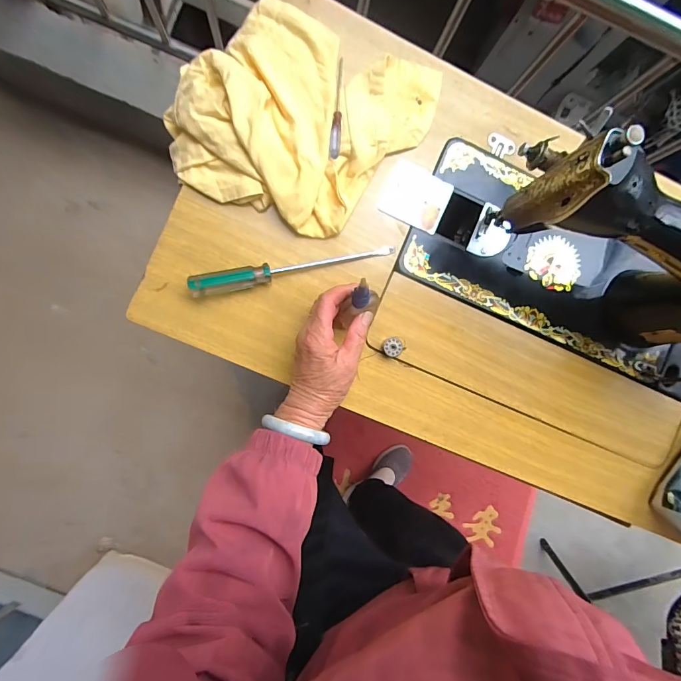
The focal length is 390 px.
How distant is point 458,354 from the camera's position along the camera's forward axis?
1.552 ft

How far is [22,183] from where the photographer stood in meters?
1.031

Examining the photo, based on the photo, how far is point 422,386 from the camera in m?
0.467

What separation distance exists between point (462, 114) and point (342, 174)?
0.546 ft

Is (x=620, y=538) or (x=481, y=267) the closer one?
(x=481, y=267)

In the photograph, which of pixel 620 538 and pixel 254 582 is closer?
pixel 254 582

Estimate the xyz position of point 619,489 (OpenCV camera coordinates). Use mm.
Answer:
(355, 190, 497)

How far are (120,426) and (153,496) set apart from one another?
22.9cm

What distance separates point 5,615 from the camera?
98.3 centimetres

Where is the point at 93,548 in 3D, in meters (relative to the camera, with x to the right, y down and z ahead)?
(-0.722, 0.609, 1.127)

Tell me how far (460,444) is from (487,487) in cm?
86.7

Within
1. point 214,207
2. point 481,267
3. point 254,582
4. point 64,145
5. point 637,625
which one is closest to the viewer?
point 254,582

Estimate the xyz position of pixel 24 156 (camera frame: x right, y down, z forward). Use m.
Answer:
(-0.840, -0.492, 1.012)

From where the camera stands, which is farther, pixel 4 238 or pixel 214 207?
pixel 4 238

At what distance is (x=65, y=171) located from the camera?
1.081 meters

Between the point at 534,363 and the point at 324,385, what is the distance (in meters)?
0.279

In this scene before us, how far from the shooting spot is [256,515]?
0.329m

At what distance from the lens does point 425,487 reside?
120.5 cm

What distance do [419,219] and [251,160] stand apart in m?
0.202

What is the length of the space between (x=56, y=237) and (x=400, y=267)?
1.170 m

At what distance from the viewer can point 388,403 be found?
0.466m

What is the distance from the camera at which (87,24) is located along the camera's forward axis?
2.889 feet

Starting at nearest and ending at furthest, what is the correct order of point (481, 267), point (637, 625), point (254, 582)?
point (254, 582)
point (481, 267)
point (637, 625)
